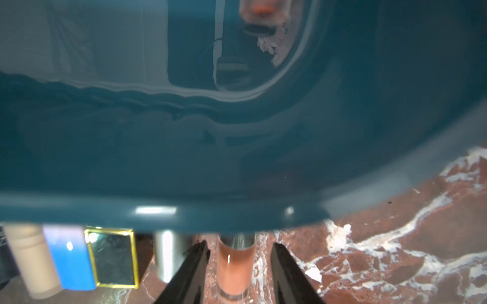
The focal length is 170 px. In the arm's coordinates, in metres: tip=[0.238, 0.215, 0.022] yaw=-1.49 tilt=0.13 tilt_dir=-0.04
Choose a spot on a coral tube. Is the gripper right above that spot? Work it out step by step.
Coral tube: pixel (235, 263)
Spot straight below the gripper: (239, 249)
Gap right in the picture ≈ -0.002 m
Gap up in the picture ≈ -0.005 m
Picture right, in the arm's axes = (cos(yaw), sin(yaw)) = (cos(-1.49), sin(-1.49)) = (0.081, -0.997)
Picture up, in the arm's axes = (-sin(yaw), cos(yaw)) = (0.997, 0.081)
Move = gap right * picture right + gap up * picture up = -0.002 * (0.081, -0.997) + (-0.005) * (0.997, 0.081) = (-0.005, 0.002) m
New position = tip + move = (0.238, 0.215) + (-0.005, 0.002) = (0.233, 0.217) m
Length of the move = sqrt((-0.005)^2 + 0.002^2) = 0.005 m
Lined up (within 0.02 m)? 0.005 < 0.02, so yes
